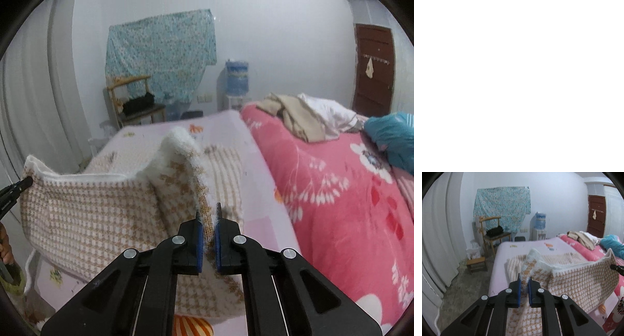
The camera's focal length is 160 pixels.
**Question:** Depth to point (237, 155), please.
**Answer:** 38.4 cm.

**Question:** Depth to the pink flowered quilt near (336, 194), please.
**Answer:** 25.6 cm.

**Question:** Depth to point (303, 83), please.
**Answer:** 162.6 cm.

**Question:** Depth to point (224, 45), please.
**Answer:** 137.9 cm.

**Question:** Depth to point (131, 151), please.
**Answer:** 49.7 cm.

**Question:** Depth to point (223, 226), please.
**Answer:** 8.9 cm.

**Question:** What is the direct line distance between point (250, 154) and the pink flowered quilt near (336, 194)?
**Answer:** 24.6 cm.

